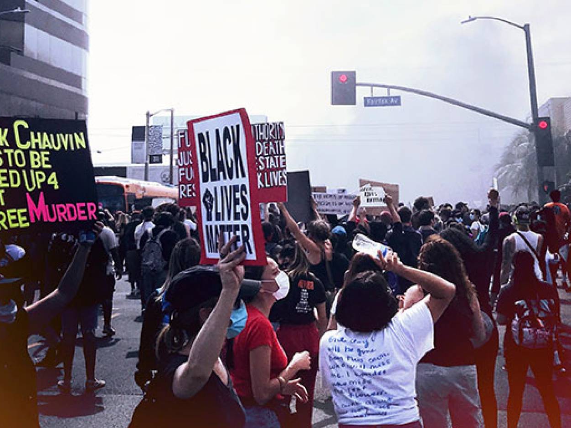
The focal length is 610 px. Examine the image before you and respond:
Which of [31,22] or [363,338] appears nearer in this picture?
[363,338]

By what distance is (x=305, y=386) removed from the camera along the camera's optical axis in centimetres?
429

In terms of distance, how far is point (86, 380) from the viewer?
6.49 meters

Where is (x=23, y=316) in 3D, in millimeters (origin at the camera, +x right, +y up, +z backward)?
(-1488, -585, -3415)

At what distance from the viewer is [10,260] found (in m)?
4.55

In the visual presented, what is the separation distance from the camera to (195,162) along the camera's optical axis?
3.10 meters

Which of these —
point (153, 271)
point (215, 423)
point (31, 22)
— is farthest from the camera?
point (31, 22)

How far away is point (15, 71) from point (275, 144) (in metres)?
38.6

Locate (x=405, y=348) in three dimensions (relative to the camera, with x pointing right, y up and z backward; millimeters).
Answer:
(583, -651, -2959)

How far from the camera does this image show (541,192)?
21.2 meters

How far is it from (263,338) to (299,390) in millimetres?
321

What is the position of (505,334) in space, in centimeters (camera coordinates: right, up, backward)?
(182, -99, -506)

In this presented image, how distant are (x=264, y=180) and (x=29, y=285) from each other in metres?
5.53

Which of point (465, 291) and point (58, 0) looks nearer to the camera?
point (465, 291)

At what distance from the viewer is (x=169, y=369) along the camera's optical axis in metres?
2.45

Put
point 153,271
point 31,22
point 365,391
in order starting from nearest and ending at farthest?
point 365,391, point 153,271, point 31,22

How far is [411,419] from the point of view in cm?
293

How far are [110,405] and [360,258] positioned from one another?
10.6 feet

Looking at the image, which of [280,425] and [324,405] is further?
[324,405]

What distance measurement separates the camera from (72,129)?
4225mm

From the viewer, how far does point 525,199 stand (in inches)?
2894

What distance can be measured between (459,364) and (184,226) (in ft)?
21.3

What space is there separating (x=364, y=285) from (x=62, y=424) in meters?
3.72
